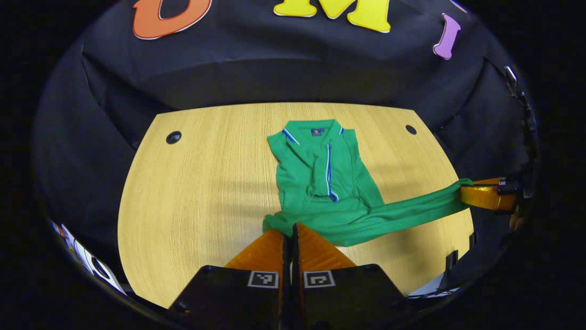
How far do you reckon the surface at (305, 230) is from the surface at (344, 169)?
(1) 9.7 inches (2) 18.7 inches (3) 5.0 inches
(1)
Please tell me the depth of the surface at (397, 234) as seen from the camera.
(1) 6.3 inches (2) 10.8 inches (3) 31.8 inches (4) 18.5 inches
(2)
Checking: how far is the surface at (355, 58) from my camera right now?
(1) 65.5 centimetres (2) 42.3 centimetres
(2)
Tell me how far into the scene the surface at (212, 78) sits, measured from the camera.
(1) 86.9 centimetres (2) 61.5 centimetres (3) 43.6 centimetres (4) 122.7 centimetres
(3)
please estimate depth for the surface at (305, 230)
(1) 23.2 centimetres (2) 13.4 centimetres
(2)
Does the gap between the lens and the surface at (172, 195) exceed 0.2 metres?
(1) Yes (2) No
(1)
